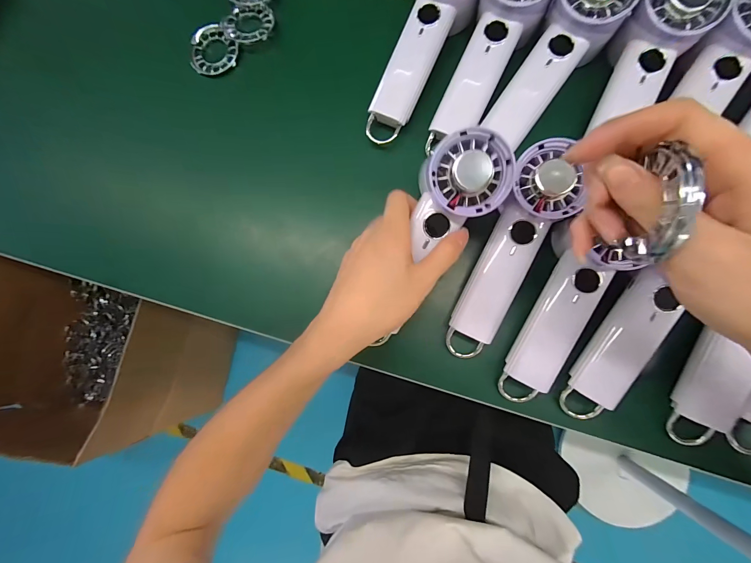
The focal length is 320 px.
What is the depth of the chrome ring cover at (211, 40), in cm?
35.7
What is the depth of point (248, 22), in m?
0.351
